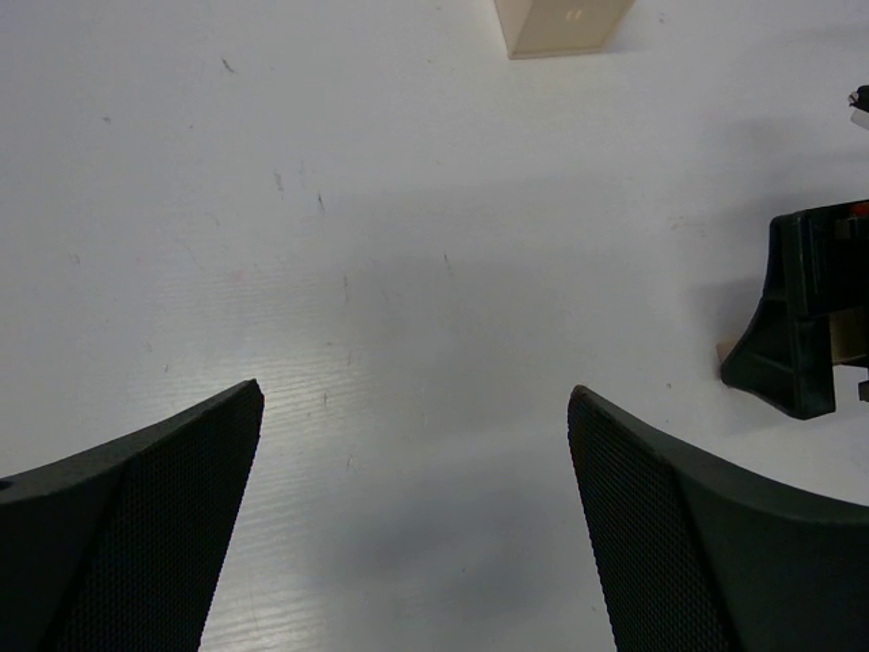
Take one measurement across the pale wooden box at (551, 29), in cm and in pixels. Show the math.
True size ≈ 7.8 cm
Endpoints: (503, 29), (615, 29)
Apparent size = 615 - 503 = 112 px
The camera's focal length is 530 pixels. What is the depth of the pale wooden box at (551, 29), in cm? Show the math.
Depth = focal length * true size / apparent size = 530 * 7.8 / 112 = 36.9 cm
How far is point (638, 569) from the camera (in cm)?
9.5
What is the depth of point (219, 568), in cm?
12.2
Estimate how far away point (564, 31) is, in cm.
35.7
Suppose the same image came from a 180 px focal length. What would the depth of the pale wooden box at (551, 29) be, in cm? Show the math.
Depth = focal length * true size / apparent size = 180 * 7.8 / 112 = 12.5 cm
